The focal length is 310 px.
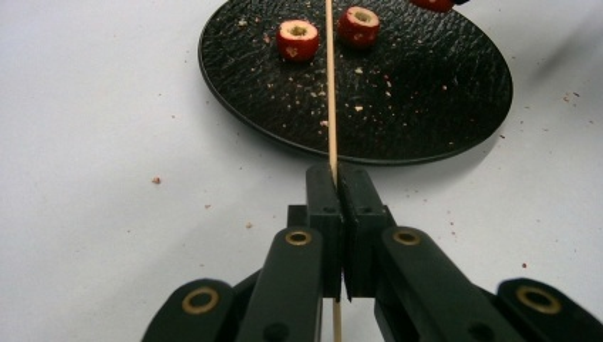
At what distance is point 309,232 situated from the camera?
0.237 ft

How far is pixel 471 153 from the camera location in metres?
0.19

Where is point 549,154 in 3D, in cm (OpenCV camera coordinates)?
(15.7, -1.1, 19.4)

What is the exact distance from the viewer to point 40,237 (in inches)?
5.56

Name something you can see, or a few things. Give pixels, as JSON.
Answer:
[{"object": "thin wooden skewer", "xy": [330, 86]}]

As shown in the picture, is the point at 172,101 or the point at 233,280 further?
the point at 172,101

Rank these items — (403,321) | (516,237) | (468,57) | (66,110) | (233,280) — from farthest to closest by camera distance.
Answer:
(468,57)
(66,110)
(516,237)
(233,280)
(403,321)

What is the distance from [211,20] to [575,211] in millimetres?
253

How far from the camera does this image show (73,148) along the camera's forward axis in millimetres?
171

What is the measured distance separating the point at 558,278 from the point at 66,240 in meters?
0.23

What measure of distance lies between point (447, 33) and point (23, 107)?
29.6cm

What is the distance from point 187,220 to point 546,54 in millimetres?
314

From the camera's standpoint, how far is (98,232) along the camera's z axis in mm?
144

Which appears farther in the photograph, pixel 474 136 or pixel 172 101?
pixel 172 101

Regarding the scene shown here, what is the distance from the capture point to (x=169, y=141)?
0.18 metres

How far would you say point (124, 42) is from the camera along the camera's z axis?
232 mm

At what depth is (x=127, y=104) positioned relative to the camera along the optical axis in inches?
7.64

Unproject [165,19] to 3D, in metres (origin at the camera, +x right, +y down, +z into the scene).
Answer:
(-0.113, -0.126, 0.254)
